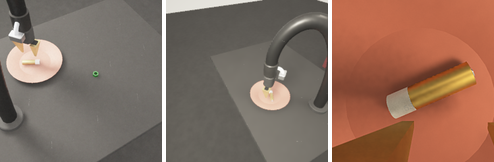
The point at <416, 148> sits 16.9 cm from the camera.
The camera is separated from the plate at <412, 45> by 15.6 cm.
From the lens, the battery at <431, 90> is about 14.1 cm away.
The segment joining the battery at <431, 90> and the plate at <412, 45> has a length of 4.0 cm.
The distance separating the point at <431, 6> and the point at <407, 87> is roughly 6.3 cm.
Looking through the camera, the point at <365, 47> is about 16.1 cm away.
